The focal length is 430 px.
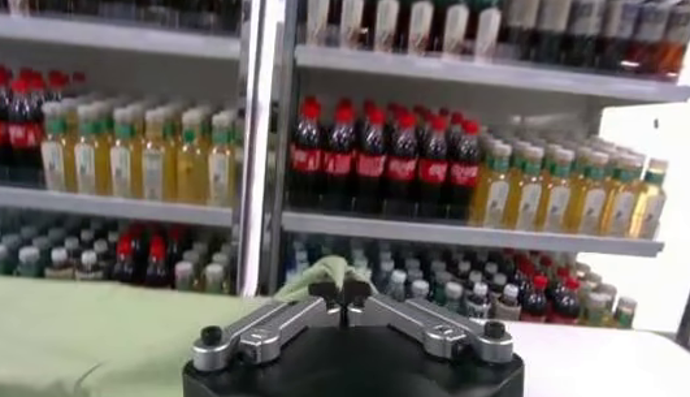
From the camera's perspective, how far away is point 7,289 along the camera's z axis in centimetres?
39.7

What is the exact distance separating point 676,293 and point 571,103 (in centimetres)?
95.9

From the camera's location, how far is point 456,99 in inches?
50.43

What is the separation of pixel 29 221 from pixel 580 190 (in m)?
1.409

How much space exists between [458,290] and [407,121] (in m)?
0.412

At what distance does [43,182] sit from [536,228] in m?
1.143

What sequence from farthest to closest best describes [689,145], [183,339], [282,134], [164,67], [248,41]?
1. [689,145]
2. [164,67]
3. [282,134]
4. [248,41]
5. [183,339]

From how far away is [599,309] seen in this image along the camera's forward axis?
3.450 ft

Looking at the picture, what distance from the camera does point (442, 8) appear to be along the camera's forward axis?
3.095 feet

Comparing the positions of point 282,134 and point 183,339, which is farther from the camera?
point 282,134

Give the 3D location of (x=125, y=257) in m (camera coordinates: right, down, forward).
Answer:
(-0.512, 0.136, 0.980)

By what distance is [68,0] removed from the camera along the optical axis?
889 millimetres

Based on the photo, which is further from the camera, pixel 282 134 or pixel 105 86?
pixel 105 86

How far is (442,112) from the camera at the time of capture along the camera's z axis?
3.796ft

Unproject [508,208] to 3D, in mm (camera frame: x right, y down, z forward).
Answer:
(379, 24, 1015)

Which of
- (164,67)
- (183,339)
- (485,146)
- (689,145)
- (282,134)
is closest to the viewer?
(183,339)

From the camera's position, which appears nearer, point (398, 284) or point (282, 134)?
point (282, 134)

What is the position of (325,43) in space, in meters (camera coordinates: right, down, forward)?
(-0.044, -0.340, 0.944)

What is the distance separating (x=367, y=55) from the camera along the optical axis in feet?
2.982

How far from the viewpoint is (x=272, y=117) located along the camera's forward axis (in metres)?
0.850

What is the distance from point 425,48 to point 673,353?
0.728 metres

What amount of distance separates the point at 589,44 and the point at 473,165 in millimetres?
370

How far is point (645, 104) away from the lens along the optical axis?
1.172 m
